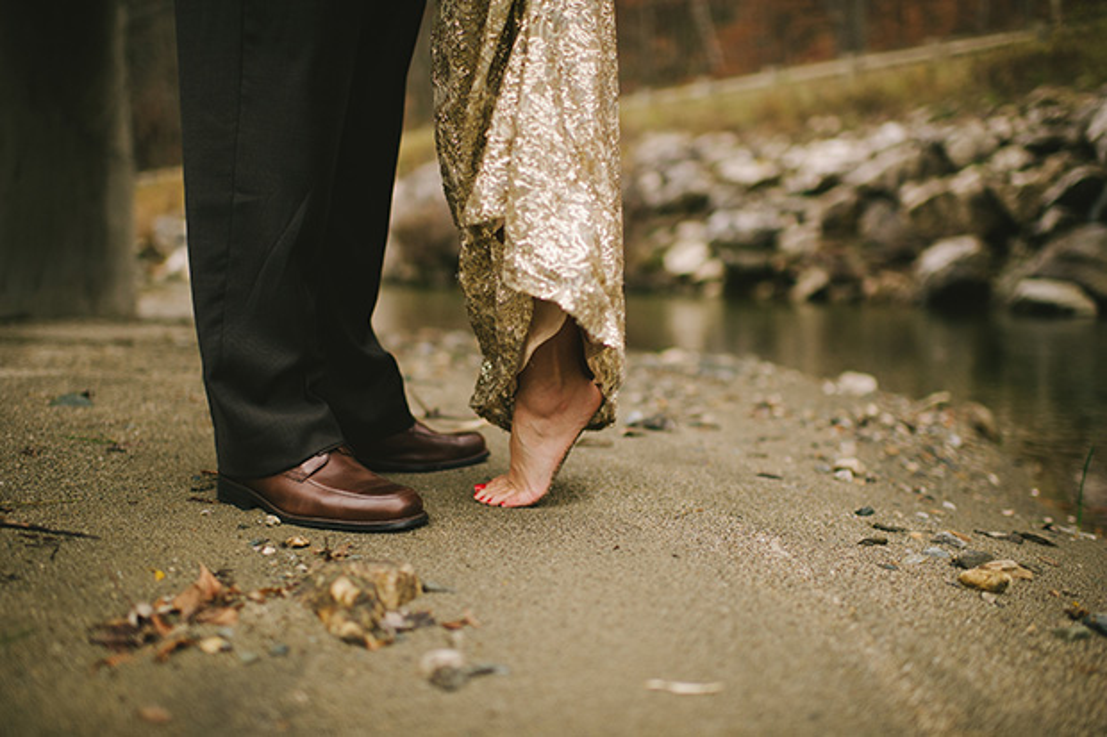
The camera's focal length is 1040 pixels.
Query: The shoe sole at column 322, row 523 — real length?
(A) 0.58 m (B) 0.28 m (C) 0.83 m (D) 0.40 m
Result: (B) 0.28 m
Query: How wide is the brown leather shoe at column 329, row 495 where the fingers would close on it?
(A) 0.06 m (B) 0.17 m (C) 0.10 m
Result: (C) 0.10 m
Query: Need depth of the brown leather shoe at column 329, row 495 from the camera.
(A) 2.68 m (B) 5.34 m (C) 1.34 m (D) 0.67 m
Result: (C) 1.34 m
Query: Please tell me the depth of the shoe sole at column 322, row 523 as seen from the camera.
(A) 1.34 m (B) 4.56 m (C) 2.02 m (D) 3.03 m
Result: (A) 1.34 m
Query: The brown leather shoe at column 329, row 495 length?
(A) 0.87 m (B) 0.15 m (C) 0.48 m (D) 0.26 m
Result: (D) 0.26 m
